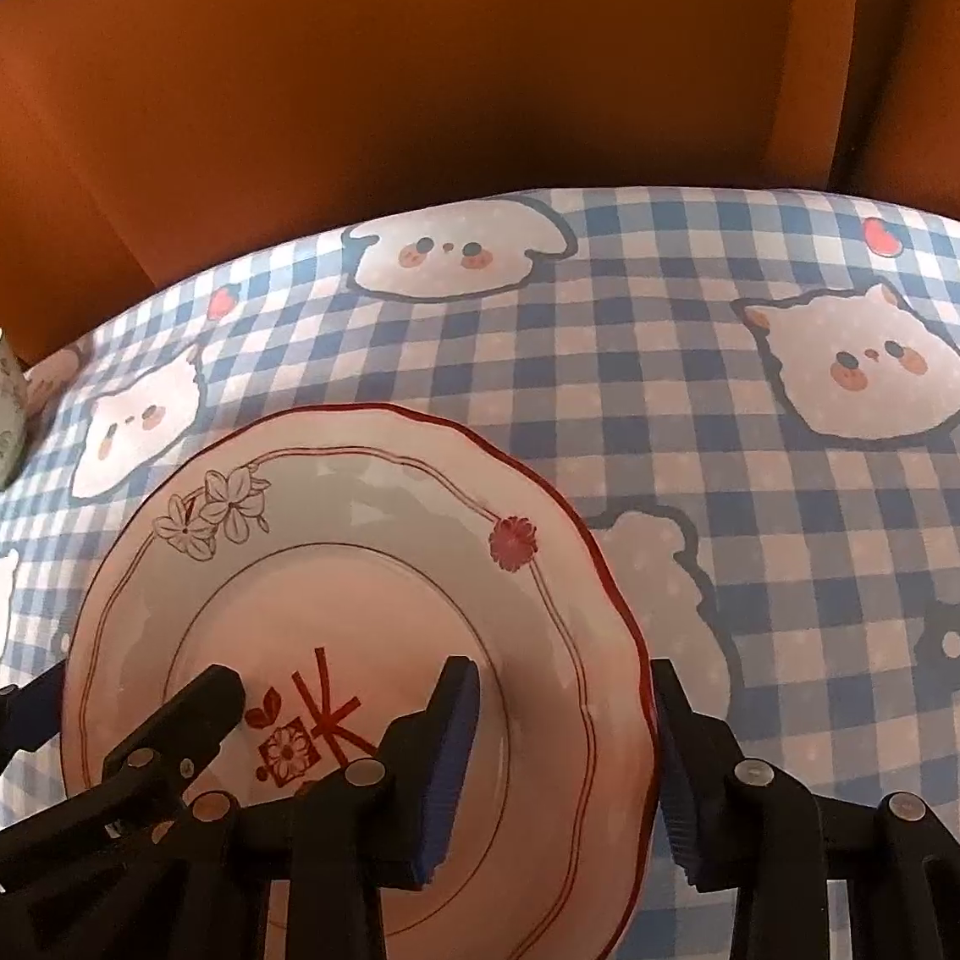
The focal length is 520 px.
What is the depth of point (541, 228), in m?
0.201
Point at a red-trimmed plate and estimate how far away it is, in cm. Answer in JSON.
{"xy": [328, 552], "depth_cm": 14.2}
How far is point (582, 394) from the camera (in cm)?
16.8
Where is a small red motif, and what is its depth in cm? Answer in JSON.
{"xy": [515, 537], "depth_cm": 11.8}
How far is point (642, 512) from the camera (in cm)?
14.9
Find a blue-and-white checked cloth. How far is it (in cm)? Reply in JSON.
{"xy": [887, 582], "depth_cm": 13.3}
